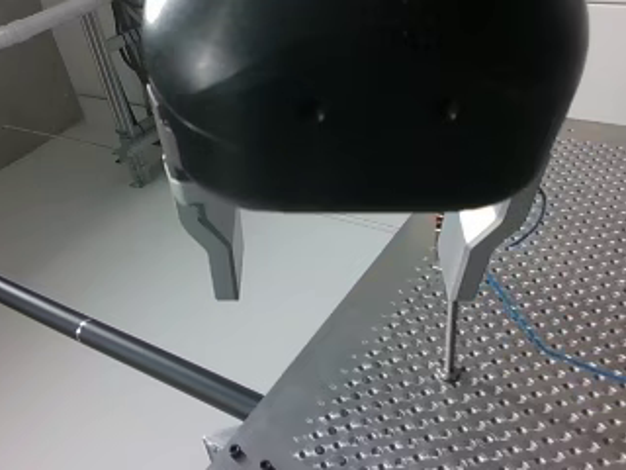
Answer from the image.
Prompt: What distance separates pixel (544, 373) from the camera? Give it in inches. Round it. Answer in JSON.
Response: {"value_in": 20}

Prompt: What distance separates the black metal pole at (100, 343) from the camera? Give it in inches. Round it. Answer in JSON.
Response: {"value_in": 25}

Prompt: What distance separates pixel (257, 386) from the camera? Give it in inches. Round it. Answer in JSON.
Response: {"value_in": 56}

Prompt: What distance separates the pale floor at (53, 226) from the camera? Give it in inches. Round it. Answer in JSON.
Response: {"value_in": 81}

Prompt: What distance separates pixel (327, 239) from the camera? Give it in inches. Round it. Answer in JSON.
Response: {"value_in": 72}

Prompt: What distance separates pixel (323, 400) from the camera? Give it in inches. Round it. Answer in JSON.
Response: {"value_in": 20}

